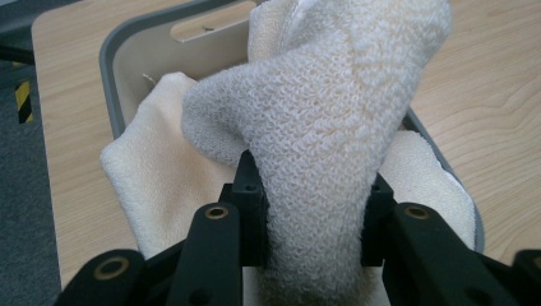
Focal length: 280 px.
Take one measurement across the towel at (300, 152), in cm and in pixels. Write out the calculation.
Physical size: about 17.9 cm
Edges: (102, 152), (431, 152)
Size in pixels = 431 - 102 = 329 px
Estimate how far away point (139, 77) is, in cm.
26.1
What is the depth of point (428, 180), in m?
0.14
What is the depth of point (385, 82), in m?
0.08
